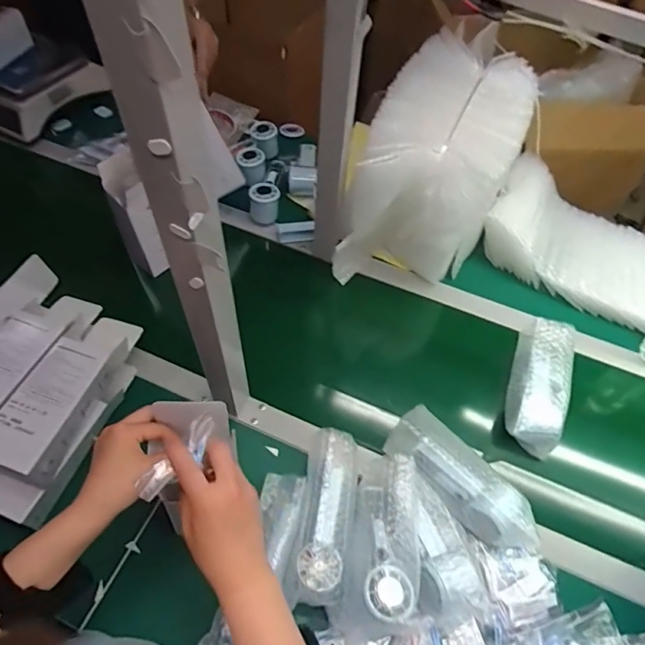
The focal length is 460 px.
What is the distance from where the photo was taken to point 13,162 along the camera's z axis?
1.025 metres

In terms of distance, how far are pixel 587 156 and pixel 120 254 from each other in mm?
1330

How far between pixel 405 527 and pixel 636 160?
1372mm

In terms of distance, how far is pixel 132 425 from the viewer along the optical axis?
17.40 inches

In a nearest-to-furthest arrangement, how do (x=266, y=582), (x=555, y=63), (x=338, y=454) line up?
(x=266, y=582)
(x=338, y=454)
(x=555, y=63)

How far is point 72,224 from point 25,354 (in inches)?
27.48

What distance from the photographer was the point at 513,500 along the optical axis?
1.931 ft

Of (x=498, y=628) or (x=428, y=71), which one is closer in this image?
(x=498, y=628)

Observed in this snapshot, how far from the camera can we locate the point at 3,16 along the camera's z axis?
2.956ft

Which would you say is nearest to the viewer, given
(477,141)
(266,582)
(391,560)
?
(266,582)

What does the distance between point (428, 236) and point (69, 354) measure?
0.527 meters

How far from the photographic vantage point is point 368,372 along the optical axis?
1057 millimetres

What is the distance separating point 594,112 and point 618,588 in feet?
3.927

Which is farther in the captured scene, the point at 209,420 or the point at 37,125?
the point at 37,125

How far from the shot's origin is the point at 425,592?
527 millimetres

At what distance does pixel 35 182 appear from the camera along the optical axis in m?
1.067

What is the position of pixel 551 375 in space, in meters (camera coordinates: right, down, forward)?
(0.342, 0.080, 0.693)

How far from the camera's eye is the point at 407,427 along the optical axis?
62.0 centimetres

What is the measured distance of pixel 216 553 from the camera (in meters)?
0.378

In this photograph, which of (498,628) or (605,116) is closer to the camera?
(498,628)

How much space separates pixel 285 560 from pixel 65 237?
3.385 feet

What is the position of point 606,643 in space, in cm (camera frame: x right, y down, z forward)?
(33.2, 37.4, 54.1)

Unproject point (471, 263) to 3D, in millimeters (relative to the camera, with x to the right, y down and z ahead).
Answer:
(293, -115, 909)
